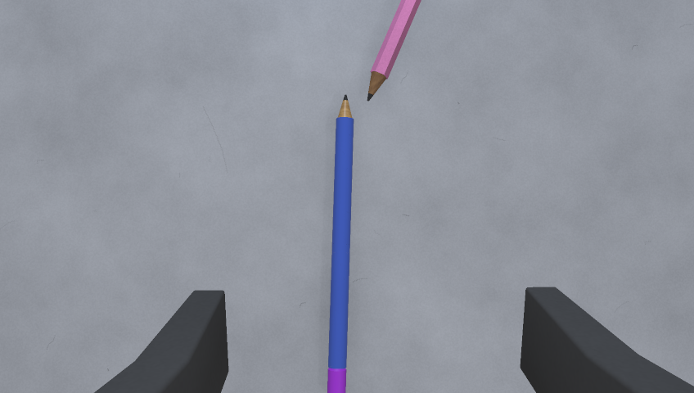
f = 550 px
Input: Shift needed to aim at the pencil at (392,44), excluding any forward motion?
Output: 19 millimetres to the right, 66 millimetres up.
Input: Quick check: fingertips to the pencil at (392,44), along the approach axis, how far?
Output: 160 millimetres.
Input: Determine the axial distance between the fingertips and the pen at (340,250).
Output: 132 millimetres.
Input: Pixel (24,20) is on the left or the right of the end effector?
Output: Left.
Input: How much should the hand move in the plane normal to the approach direction to point right at pixel (24,178)?
Output: 152 millimetres to the left, 6 millimetres up.
Input: Suppose you drive the end effector forward by 290 millimetres. Would you still come up short of pixel (24,178)? True or false?
Output: False.
Input: fingertips to pixel (24,20), forward component along the gripper's pointing direction only?
Output: 171 millimetres.
Input: How far left/right must the TCP travel to sit in line with the pen at (340,250)?
Output: 6 millimetres to the left.
